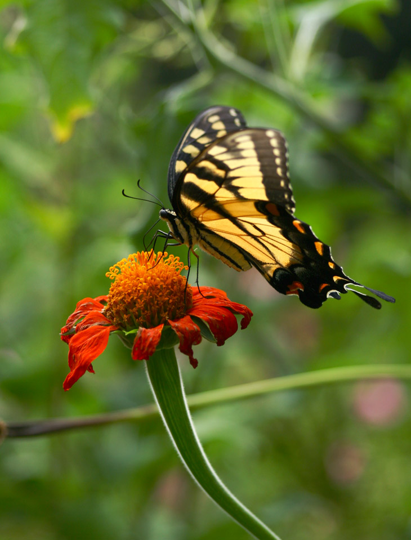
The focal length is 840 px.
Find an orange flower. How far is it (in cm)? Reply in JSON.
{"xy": [149, 313], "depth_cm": 22.5}
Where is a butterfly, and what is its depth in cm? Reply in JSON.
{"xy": [249, 208], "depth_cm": 26.2}
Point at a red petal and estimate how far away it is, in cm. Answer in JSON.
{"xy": [85, 351], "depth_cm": 21.1}
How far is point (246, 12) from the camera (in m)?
0.362
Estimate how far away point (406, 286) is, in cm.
36.9
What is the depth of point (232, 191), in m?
0.261
